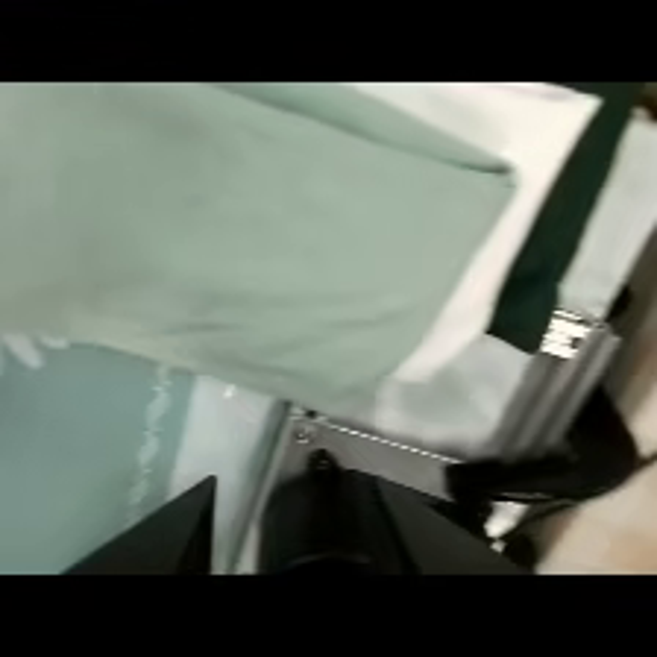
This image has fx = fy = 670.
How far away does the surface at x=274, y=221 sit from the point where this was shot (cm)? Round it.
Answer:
36
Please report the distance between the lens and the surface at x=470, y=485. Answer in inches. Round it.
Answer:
18
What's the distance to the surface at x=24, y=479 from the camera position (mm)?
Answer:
468
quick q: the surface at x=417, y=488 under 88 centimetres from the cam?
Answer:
Yes
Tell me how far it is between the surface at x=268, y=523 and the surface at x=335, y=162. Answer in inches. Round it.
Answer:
9
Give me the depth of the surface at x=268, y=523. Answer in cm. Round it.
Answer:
45
